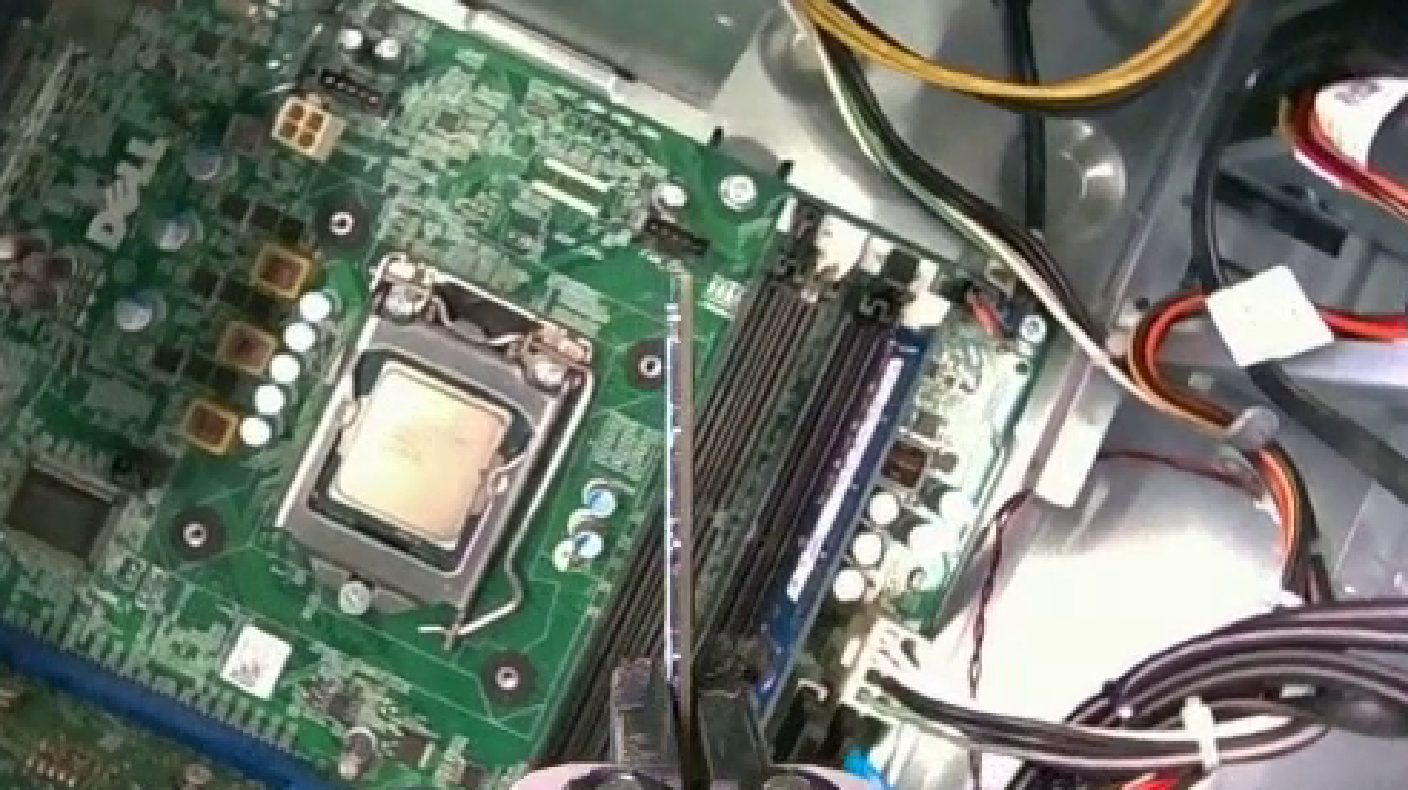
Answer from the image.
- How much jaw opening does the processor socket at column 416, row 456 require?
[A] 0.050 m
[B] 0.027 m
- [A] 0.050 m
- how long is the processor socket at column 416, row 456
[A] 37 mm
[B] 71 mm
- [B] 71 mm
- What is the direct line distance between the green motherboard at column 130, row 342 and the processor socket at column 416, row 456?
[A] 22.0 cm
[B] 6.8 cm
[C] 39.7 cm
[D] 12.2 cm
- [B] 6.8 cm
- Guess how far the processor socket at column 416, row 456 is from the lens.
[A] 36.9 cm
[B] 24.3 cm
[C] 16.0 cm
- [B] 24.3 cm
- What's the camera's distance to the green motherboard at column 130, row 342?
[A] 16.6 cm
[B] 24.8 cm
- [B] 24.8 cm
